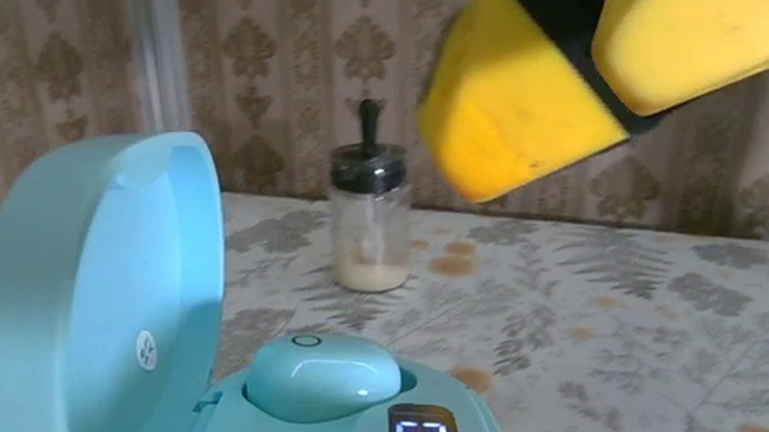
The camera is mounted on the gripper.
versus the seated earbud at <306, 379>, the lid at <369, 168> in camera depth: farther
In image terms, the vertical direction the lid at <369, 168> must move to reach the seated earbud at <306, 379> is down.
